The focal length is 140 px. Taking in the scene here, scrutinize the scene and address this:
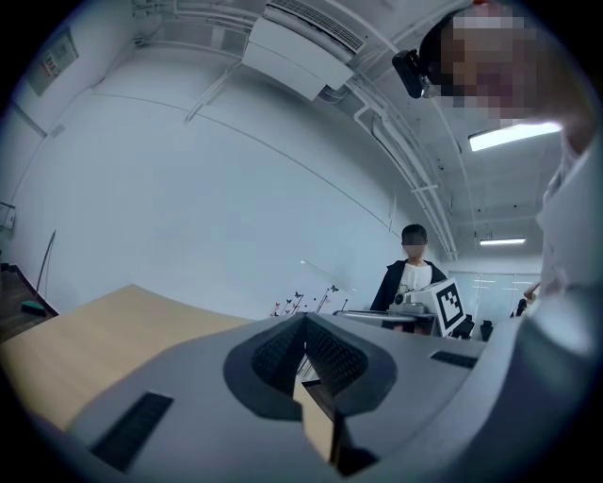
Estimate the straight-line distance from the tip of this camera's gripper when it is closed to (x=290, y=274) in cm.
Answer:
102.7

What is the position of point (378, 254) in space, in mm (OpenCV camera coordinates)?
(970, 167, 1672)

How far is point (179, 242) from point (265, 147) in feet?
3.170

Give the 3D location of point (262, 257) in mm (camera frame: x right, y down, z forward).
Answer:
(-286, 117, 1009)

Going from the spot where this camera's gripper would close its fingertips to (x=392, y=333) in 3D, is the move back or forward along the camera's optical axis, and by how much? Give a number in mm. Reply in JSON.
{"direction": "back", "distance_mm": 37}

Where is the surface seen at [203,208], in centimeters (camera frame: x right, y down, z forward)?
(-65.3, -22.1, 82.9)

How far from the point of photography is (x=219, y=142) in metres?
0.862

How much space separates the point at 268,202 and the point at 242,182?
24.5cm

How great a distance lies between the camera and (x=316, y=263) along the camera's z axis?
122.1cm

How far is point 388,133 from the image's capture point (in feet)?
3.803

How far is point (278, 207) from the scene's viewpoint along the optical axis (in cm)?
107.9

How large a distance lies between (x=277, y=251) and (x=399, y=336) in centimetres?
102.5

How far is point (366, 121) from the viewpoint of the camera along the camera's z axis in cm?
118.6

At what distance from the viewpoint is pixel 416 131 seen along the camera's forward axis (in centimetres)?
130.8

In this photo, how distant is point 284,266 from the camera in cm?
108.5

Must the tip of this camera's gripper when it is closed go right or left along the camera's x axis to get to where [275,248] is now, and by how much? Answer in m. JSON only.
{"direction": "left", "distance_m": 0.205}

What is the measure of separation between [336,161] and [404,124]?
3.517ft

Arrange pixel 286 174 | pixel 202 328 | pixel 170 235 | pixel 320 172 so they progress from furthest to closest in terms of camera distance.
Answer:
pixel 320 172, pixel 286 174, pixel 170 235, pixel 202 328

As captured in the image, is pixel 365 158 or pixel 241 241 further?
pixel 365 158

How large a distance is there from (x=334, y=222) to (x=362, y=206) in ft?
1.618

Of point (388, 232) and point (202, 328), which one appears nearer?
point (202, 328)

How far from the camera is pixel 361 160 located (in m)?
1.609

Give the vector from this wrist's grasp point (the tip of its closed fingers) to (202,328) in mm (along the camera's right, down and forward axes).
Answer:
(-538, 414, 484)

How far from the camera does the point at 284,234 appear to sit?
109.4 centimetres

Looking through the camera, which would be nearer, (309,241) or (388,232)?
(309,241)

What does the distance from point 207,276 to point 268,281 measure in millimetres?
431

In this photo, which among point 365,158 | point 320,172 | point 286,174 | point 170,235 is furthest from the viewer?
point 365,158
